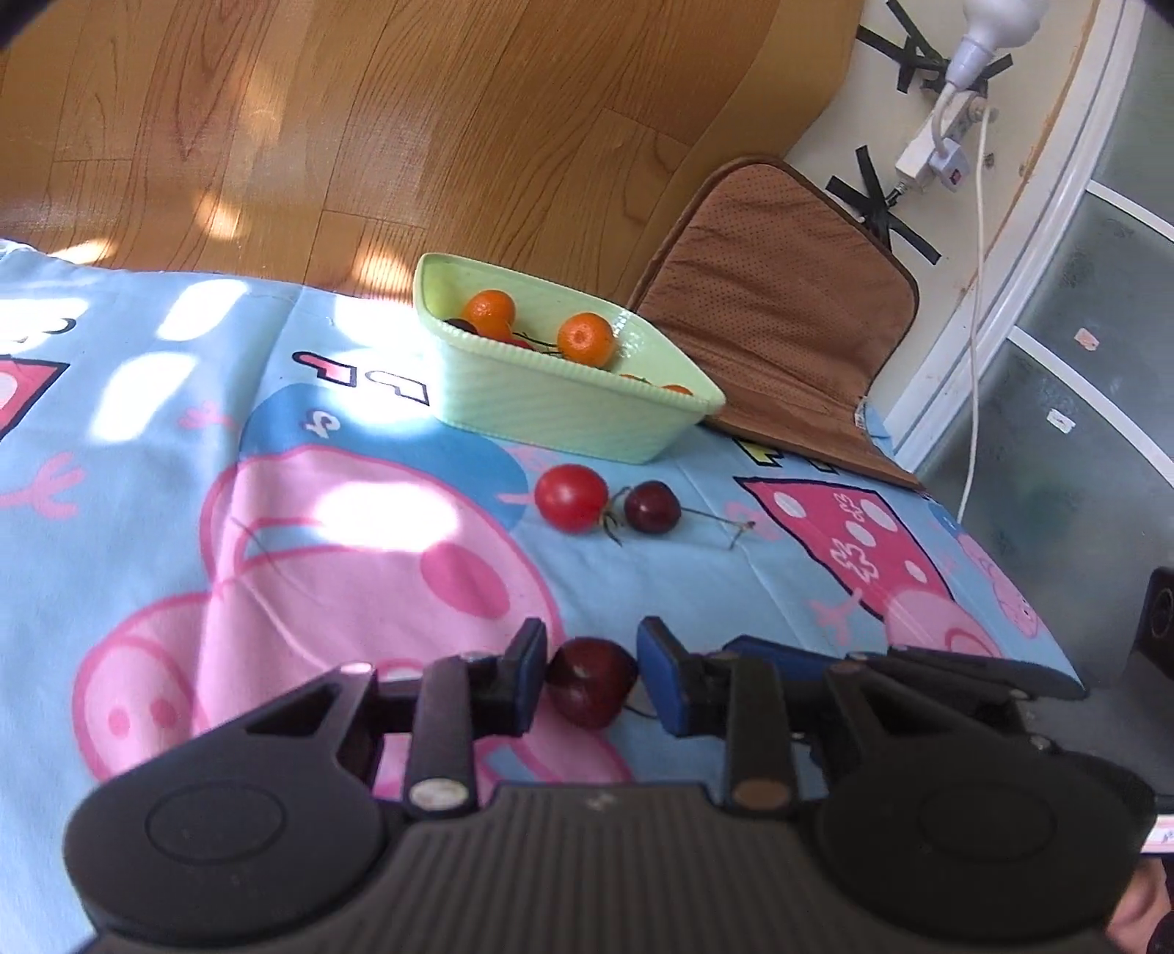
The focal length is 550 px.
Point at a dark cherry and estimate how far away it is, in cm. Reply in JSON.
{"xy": [593, 674], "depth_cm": 14.1}
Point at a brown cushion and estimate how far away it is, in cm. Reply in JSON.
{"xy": [768, 282], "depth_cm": 49.1}
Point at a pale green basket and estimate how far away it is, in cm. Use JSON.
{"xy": [495, 389], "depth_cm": 24.6}
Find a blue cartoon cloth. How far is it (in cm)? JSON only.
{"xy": [238, 501], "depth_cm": 16.3}
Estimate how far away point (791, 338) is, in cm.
55.6
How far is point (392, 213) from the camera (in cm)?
36.4
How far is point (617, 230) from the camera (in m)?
0.438
